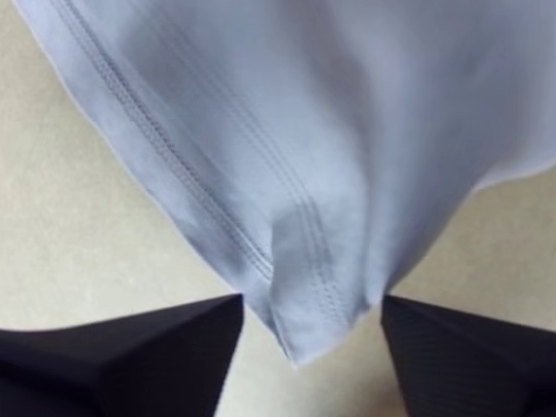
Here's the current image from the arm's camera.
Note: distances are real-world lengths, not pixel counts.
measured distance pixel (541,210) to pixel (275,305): 11.6 cm.
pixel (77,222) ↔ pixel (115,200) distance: 1.9 cm.
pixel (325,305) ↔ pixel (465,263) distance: 5.9 cm.
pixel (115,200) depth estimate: 11.6 cm.
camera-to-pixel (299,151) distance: 11.1 cm.
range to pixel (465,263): 13.0 cm.
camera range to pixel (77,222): 11.8 cm.
